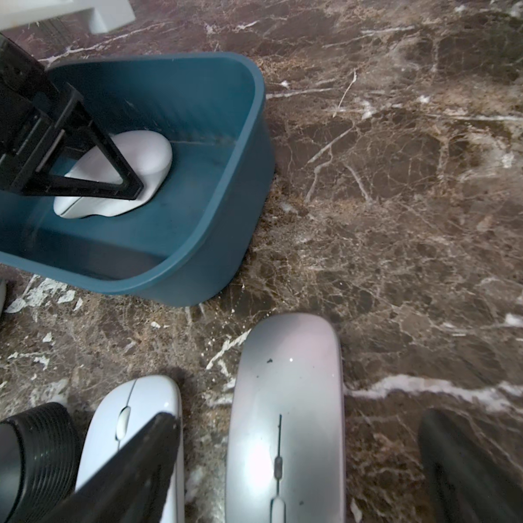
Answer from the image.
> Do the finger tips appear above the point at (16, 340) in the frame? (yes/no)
No
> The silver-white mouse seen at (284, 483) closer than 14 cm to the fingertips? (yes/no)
Yes
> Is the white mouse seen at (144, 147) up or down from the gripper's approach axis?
up
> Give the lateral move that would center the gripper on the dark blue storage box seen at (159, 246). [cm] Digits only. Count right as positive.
-10.8
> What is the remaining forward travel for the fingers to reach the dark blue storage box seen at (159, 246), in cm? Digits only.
14.7
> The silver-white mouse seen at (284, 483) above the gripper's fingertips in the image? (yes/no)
No
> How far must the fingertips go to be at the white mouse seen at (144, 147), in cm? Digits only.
24.6
